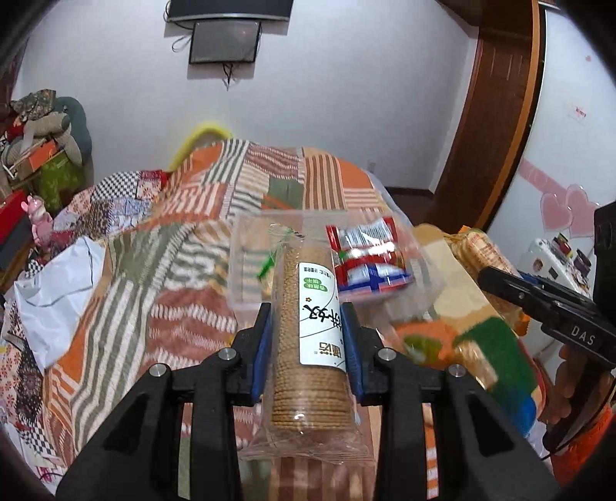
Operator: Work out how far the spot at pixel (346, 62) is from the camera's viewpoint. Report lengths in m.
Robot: 1.226 m
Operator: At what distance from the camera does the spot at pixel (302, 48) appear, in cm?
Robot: 109.6 cm
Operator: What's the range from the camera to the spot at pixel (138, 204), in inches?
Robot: 29.2 in
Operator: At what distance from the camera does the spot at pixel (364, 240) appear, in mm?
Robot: 340 mm
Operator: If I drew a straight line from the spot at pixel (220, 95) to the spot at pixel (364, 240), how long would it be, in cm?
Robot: 138.6 cm
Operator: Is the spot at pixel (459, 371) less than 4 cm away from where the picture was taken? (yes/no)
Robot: No
